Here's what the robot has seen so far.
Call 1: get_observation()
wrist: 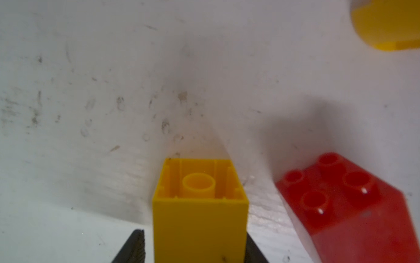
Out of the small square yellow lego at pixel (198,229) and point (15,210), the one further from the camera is point (15,210).
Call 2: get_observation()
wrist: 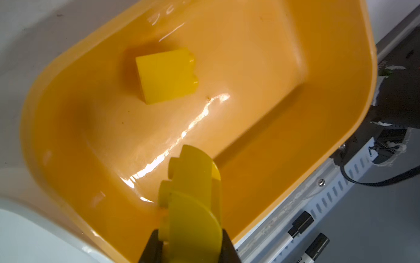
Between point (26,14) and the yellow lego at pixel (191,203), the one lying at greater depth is point (26,14).
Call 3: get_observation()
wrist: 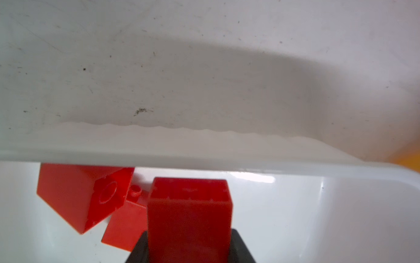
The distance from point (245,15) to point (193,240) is 11.6 cm.
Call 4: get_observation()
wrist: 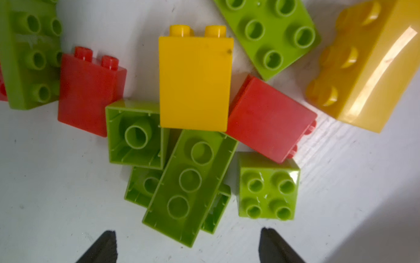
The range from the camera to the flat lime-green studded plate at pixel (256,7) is 9.8 cm.
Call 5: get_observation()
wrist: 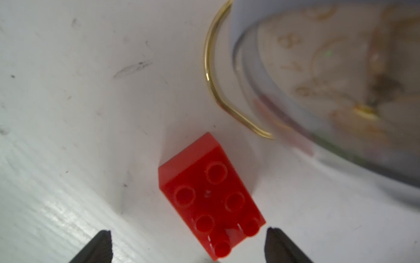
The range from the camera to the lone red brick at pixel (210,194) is 9.3 cm.
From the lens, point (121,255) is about 11.1 cm away.
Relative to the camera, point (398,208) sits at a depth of 16.0 cm.
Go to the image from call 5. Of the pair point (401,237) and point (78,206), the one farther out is point (401,237).
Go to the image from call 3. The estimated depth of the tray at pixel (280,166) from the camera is 8.2 cm.
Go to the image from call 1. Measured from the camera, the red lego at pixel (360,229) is 7.8 cm away.
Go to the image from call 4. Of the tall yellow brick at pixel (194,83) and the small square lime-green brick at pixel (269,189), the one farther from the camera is the small square lime-green brick.
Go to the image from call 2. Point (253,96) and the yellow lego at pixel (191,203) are 16.5 cm apart.
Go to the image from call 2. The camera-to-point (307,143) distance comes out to 19.7 cm.
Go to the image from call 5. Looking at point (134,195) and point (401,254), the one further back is point (401,254).
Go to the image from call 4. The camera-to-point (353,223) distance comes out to 14.9 cm.
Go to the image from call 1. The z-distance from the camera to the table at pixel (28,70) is 7.9 cm.
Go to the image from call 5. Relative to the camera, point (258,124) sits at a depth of 11.4 cm.
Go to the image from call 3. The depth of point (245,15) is 12.3 cm.
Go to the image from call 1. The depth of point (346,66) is 8.9 cm.
